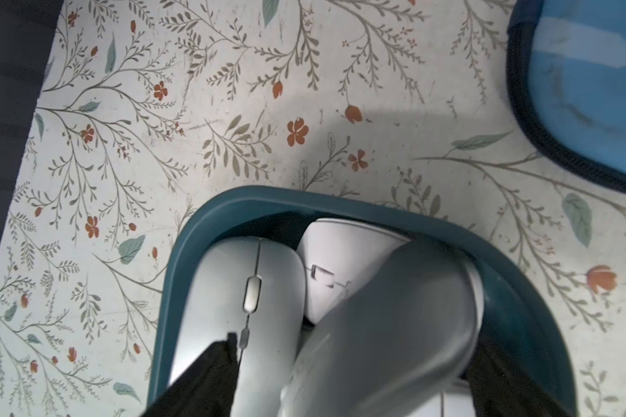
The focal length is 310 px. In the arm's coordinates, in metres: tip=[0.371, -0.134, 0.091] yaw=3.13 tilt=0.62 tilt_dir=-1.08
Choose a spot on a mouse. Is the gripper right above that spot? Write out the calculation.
Mouse: at (247, 286)
Spot straight below the gripper: (397, 285)
Error right in the image: about -0.060 m
Error up in the image: about 0.007 m
Image right, in the arm's axes = (cos(yaw), sin(yaw)) = (cos(3.13), sin(3.13)) = (-1.000, 0.012)
Image up, in the arm's axes = (-sin(yaw), cos(yaw)) = (-0.012, -1.000)
Move = error right * image right + error up * image up = -0.060 * (-1.000, 0.012) + 0.007 * (-0.012, -1.000) = (0.060, -0.008) m
New position = tip + move = (0.371, -0.134) + (0.060, -0.008) = (0.431, -0.142) m
Distance to move = sqrt(0.060^2 + (-0.008)^2) = 0.061 m
Lined up (within 0.02 m)? 0.061 >= 0.02, so no
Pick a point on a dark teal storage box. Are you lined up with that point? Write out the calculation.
Dark teal storage box: at (253, 216)
Spot straight below the gripper: (397, 285)
Error right in the image: about -0.063 m
Error up in the image: about 0.037 m
Image right, in the arm's axes = (cos(yaw), sin(yaw)) = (cos(3.13), sin(3.13)) = (-1.000, 0.012)
Image up, in the arm's axes = (-sin(yaw), cos(yaw)) = (-0.012, -1.000)
Move = error right * image right + error up * image up = -0.063 * (-1.000, 0.012) + 0.037 * (-0.012, -1.000) = (0.063, -0.038) m
New position = tip + move = (0.371, -0.134) + (0.063, -0.038) = (0.434, -0.172) m
Distance to move = sqrt(0.063^2 + (-0.038)^2) = 0.074 m
Lined up (within 0.02 m)? 0.074 >= 0.02, so no
